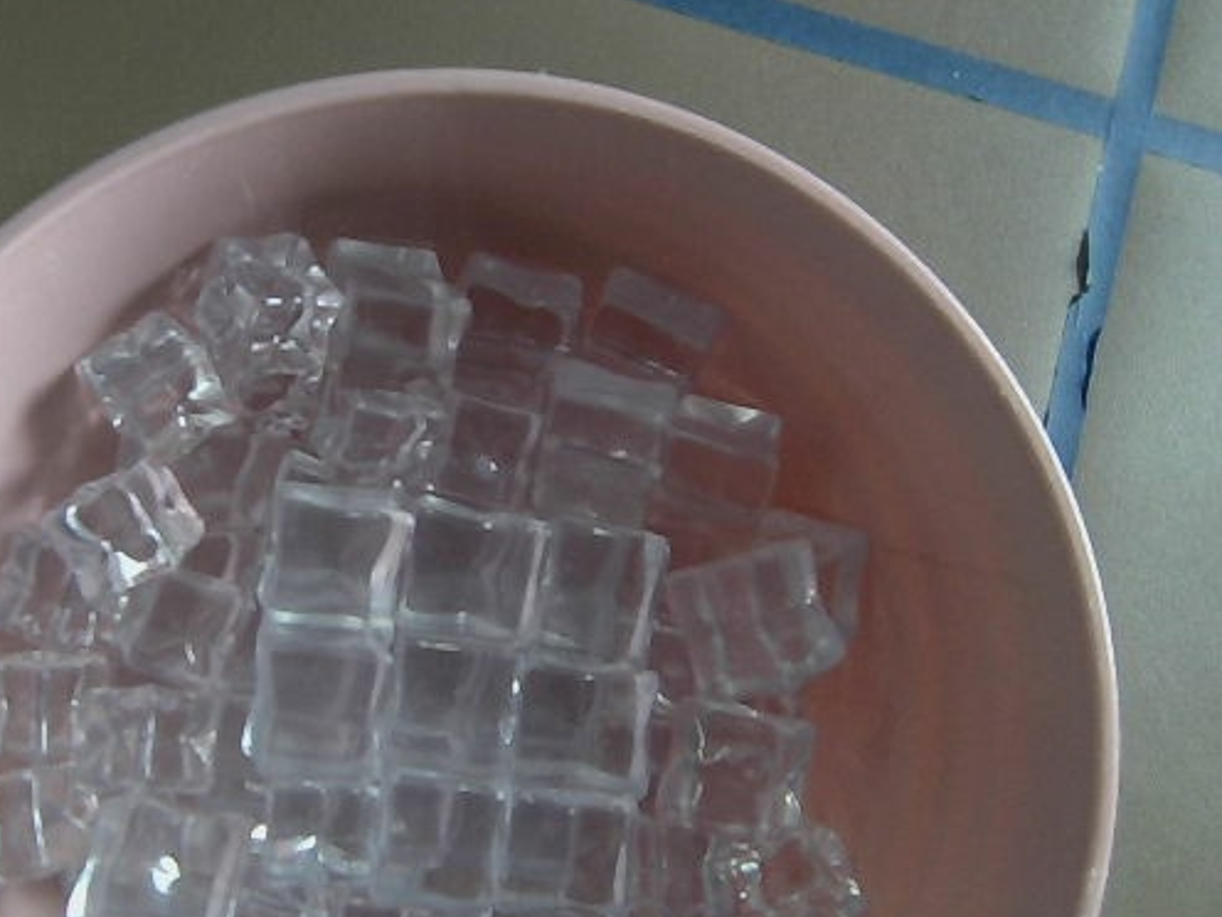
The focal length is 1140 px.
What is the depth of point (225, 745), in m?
0.20
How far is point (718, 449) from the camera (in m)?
0.22
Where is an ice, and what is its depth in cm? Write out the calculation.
Pixel: (23, 696)
Endpoints: (35, 652), (35, 760)
Size in pixels = 760 - 652 = 108 px
Actual size: about 1.9 cm
Depth = focal length * actual size / size in pixels = 1140 * 1.9 / 108 = 20.1 cm
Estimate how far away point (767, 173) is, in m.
0.17
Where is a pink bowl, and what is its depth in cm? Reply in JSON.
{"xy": [964, 767], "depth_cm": 20.5}
